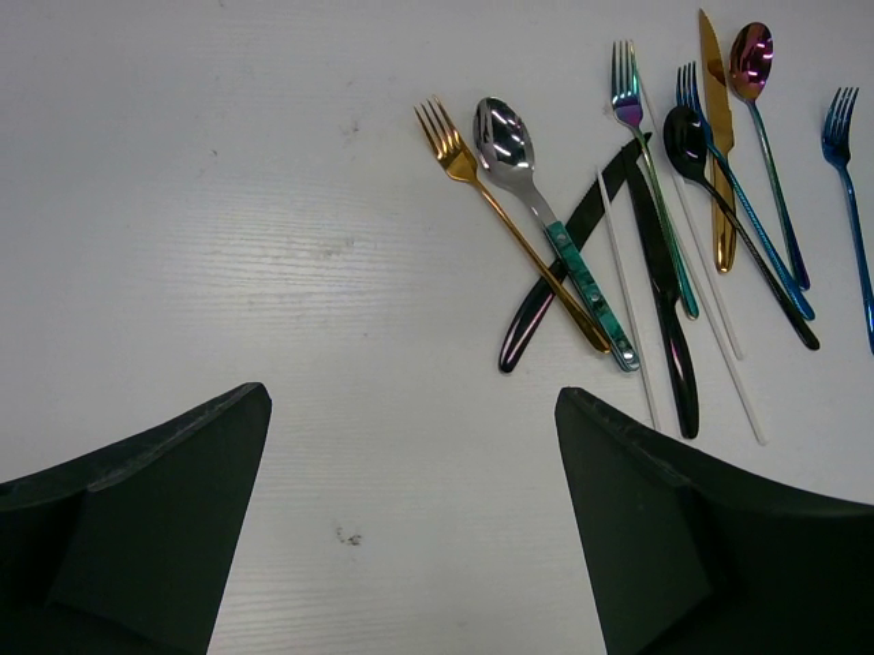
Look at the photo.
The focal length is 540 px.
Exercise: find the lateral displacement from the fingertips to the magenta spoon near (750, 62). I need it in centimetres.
right: 24.7 cm
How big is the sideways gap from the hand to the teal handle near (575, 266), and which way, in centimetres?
right: 10.2 cm
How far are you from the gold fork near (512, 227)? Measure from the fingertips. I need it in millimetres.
246 mm
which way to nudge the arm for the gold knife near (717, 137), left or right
right
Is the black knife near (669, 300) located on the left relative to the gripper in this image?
no
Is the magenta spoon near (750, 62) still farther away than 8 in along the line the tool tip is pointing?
yes
